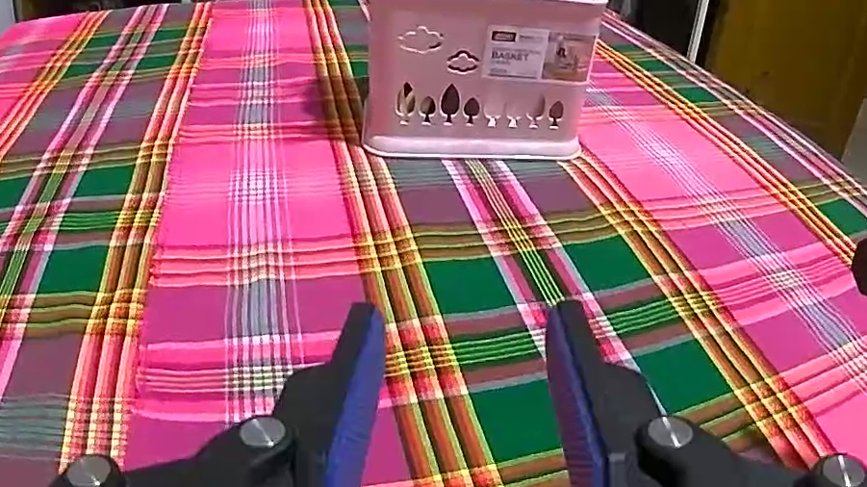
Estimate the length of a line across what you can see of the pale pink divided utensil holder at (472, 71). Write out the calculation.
Physical size ≈ 14.0 cm
Edges: (369, 36), (597, 43)
Size in the image = √((597 - 369)² + (43 - 36)²) = 228 px
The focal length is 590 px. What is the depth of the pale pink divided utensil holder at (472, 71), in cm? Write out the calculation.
Distance from the camera = focal length × physical size / size in the image = 590 × 14.0 / 228 = 36.2 cm
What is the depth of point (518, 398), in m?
0.222
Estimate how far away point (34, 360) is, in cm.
19.6
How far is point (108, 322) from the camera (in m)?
0.224
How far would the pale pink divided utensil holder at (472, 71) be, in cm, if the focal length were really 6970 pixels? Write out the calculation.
Distance from the camera = focal length × physical size / size in the image = 6970 × 14.0 / 228 = 428.0 cm
